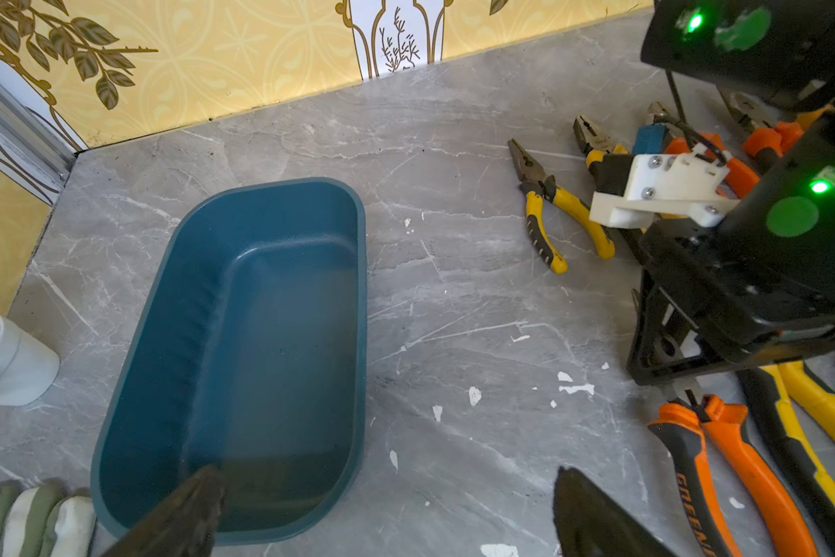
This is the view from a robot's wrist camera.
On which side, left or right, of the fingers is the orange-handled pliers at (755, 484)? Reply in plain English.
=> Confirmed: right.
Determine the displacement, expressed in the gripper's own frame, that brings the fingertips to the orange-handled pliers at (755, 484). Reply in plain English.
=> The gripper should go 0.215 m to the right, 0.092 m down and 0.065 m forward.
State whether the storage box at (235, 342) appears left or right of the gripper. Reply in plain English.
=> Pretty sure it's left.
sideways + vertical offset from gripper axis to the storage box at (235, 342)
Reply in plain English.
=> To line the gripper up with the storage box at (235, 342) in its own frame, it should move 0.129 m to the left and 0.082 m down.
